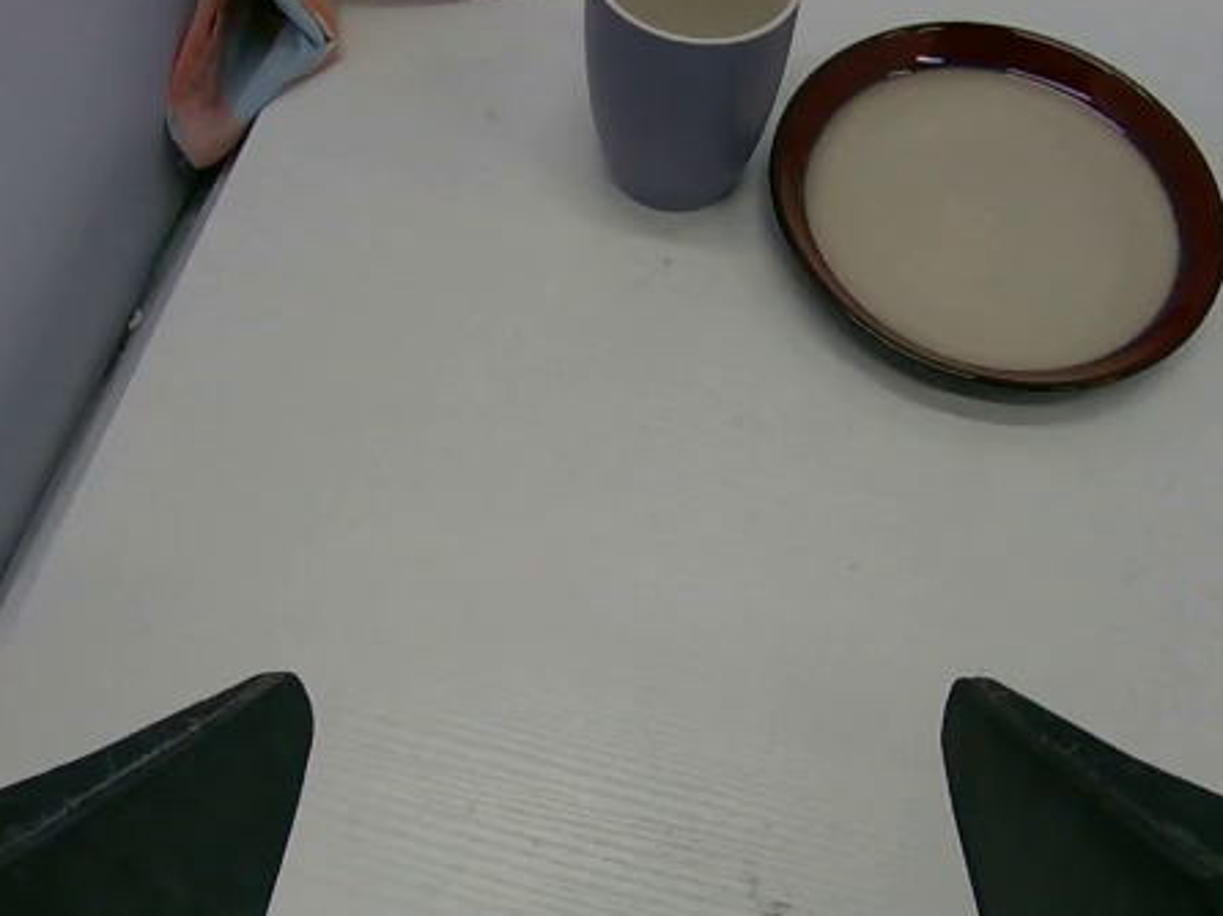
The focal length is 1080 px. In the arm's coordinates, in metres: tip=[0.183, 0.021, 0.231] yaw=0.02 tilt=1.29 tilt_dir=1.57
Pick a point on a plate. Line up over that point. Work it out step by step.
Plate: pixel (1010, 215)
Where the gripper would land: (597, 894)
Error right in the image ≈ 0.173 m
Error up in the image ≈ 0.289 m
Image right, in the arm's axes = (cos(yaw), sin(yaw)) = (cos(0.02), sin(0.02)) = (1.000, 0.020)
Image up, in the arm's axes = (-sin(yaw), cos(yaw)) = (-0.020, 1.000)
Move = error right · image right + error up · image up = 0.173 · (1.000, 0.020) + 0.289 · (-0.020, 1.000) = (0.167, 0.292) m
Goal = tip + move = (0.183, 0.021) + (0.167, 0.292) = (0.350, 0.313) m
Distance to move = √(0.167² + 0.292²) = 0.336 m
Lined up already (within 0.02 m)? 0.336 ≥ 0.02, so no
